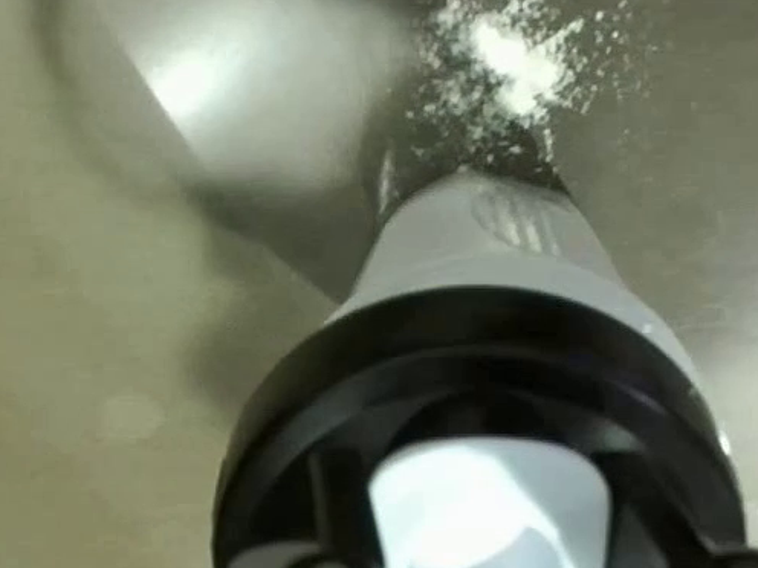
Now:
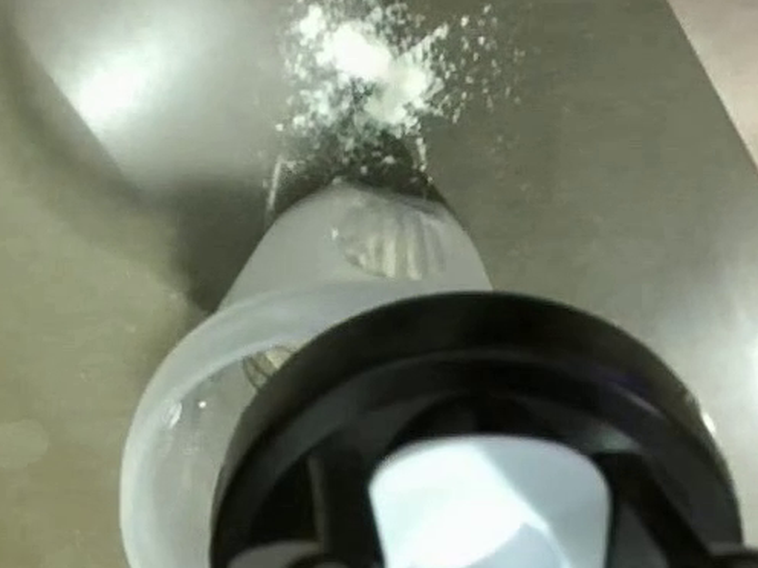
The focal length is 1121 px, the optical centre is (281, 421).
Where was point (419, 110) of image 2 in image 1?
[549, 102]
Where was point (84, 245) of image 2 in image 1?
[210, 224]
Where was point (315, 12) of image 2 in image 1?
[453, 4]
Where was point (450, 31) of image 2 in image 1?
[584, 25]
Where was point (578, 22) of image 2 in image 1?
[712, 19]
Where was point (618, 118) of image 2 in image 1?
[745, 115]
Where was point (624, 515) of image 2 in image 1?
on the gripper
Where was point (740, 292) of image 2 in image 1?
out of view
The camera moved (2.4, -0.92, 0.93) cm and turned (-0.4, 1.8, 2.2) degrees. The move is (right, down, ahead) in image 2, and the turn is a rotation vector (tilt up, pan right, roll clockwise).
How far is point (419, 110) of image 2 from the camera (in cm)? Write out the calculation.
In image 1: (549, 102)
Lens distortion: small
With the camera's turn undone = (549, 102) rotated by (0.4, -1.8, -2.2) degrees = (500, 86)
Disparity in x = 500 − 419 = 81 px
Pixels from centre = 500 − 281 = 219 px
Depth = (focal length × move right − pixels from centre × move ahead) / disparity = (1121 × 2.4 − 219 × 0.93) / 81 = (2690.4 − 203.67) / 81 = 2486.73 / 81 = 30.7 cm
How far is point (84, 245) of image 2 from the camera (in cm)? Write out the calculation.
In image 1: (210, 224)
Lens distortion: small
With the camera's turn undone = (210, 224) rotated by (0.4, -1.8, -2.2) degrees = (167, 219)
Disparity in x = 167 − 84 = 83 px
Pixels from centre = 167 − 281 = -114 px
Depth = (focal length × move right − pixels from centre × move ahead) / disparity = (1121 × 2.4 − (-114) × 0.93) / 83 = (2690.4 − (-106.02)) / 83 = 2796.42 / 83 = 33.7 cm
